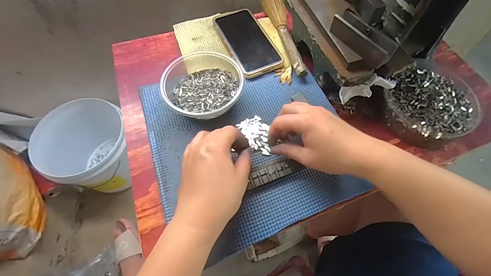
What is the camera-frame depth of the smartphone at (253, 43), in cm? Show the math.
Opposite edges: (229, 12), (267, 72)
Real size across the view ≈ 12.8 cm
Size in the image = sqrt((267 - 229)^2 + (72 - 12)^2) = 71 px
Focal length ≈ 250 px
Distance = focal length * real size / size in the image = 250 * 12.8 / 71 = 45.1 cm
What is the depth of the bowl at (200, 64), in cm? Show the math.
Opposite edges: (159, 84), (244, 84)
Real size across the view ≈ 12.7 cm
Size in the image = 244 - 159 = 85 px
Distance = focal length * real size / size in the image = 250 * 12.7 / 85 = 37.4 cm
